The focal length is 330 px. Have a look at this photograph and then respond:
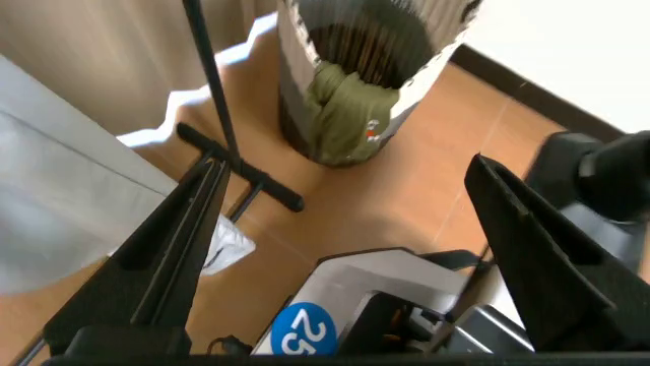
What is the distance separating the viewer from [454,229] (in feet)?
3.017

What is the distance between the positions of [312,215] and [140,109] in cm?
50.0

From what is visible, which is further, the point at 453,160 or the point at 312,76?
the point at 453,160

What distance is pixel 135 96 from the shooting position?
778mm

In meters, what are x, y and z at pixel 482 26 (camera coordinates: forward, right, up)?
(1.035, 0.507, 0.487)

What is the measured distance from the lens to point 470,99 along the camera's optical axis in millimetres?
1097

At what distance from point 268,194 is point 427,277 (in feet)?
1.491

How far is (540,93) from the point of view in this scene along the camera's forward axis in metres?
1.068

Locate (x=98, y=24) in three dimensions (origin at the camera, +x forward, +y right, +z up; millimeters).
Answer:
(606, -406, 288)

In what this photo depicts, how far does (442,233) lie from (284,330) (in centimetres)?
54.8

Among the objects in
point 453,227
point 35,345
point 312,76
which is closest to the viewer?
point 312,76

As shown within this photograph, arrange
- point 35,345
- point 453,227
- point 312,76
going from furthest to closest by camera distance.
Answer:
point 453,227, point 35,345, point 312,76

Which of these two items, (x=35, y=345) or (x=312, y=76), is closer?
(x=312, y=76)

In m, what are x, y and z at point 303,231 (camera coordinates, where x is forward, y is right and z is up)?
(0.856, -0.045, -0.123)

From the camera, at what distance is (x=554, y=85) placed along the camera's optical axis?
1.043 m

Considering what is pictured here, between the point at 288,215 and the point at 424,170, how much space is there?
16.35 inches

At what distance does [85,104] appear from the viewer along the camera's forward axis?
682 millimetres

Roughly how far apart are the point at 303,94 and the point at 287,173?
0.359 meters

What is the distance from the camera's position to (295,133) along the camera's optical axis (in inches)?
31.66

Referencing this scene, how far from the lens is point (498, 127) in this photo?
107.0 cm

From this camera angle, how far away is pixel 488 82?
114.1 centimetres

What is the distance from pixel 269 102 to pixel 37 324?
29.89 inches
